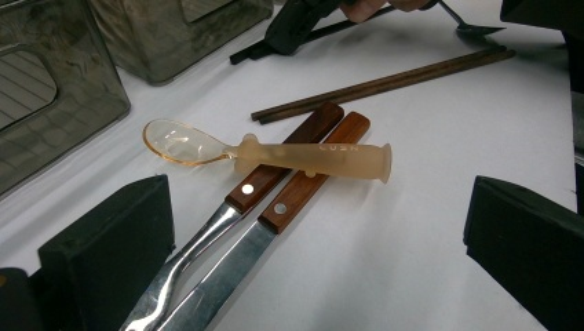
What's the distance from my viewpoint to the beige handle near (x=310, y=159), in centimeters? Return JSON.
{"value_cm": 15.2}
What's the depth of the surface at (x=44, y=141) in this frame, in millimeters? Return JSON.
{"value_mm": 154}
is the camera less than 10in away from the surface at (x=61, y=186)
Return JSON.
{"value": true}
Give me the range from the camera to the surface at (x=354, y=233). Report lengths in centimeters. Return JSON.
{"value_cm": 15.0}
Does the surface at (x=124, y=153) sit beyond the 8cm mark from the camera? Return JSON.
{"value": true}
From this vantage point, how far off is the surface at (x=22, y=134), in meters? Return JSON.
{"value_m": 0.144}
